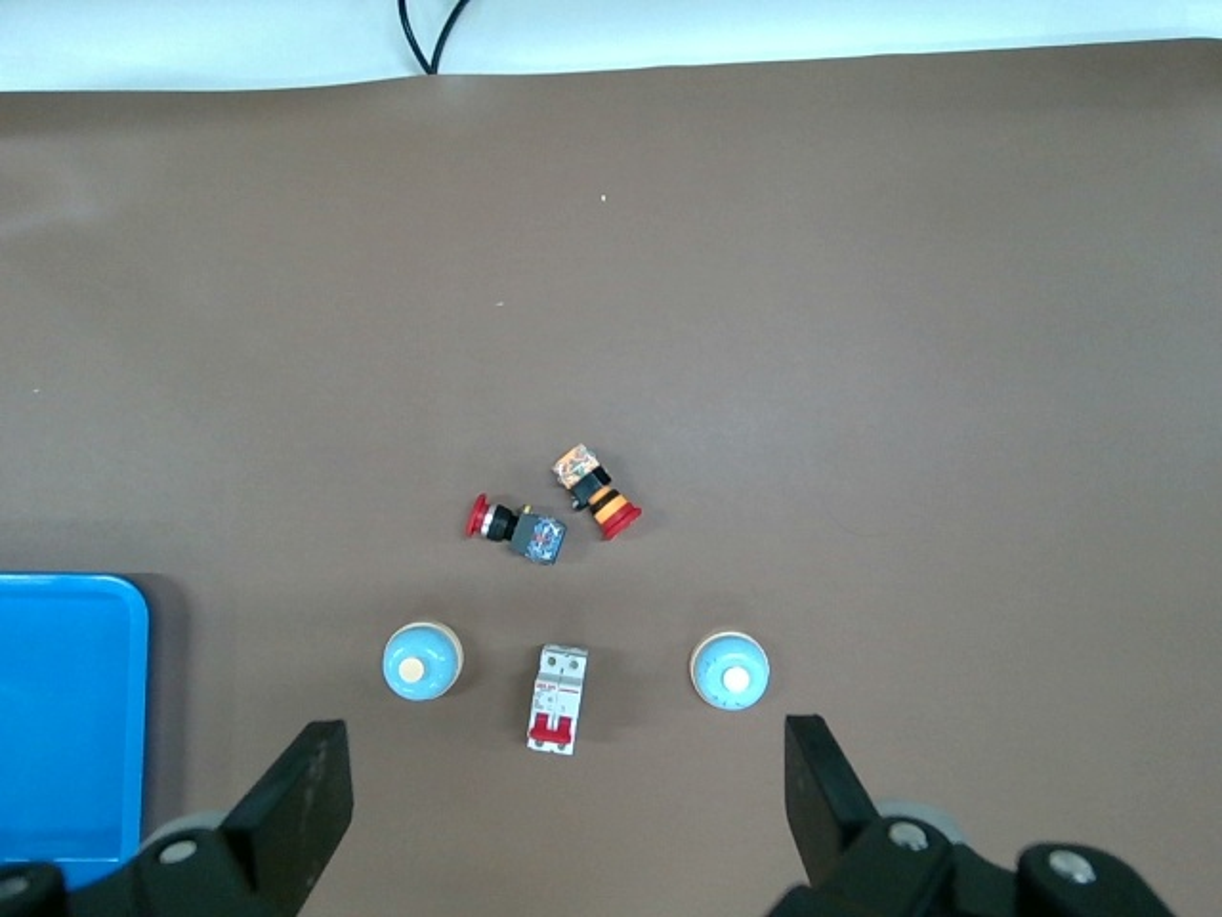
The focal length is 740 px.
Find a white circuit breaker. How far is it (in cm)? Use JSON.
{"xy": [562, 663], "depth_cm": 57.8}
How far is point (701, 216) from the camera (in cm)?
63.8
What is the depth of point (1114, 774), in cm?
61.6
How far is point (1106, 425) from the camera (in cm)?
63.0
